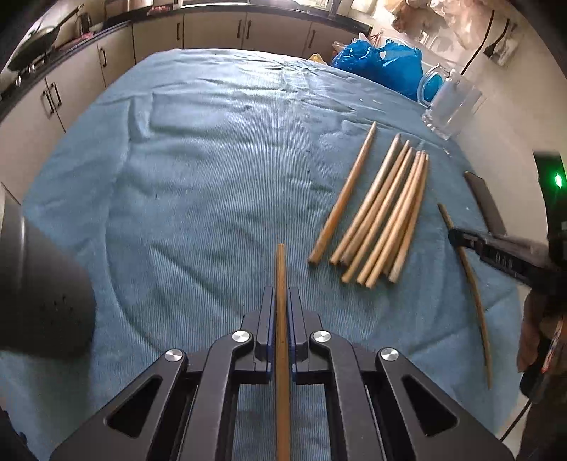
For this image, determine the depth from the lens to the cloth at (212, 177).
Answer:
159 millimeters
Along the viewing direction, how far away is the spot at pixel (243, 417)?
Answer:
91 millimeters
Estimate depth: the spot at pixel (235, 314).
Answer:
120 millimeters
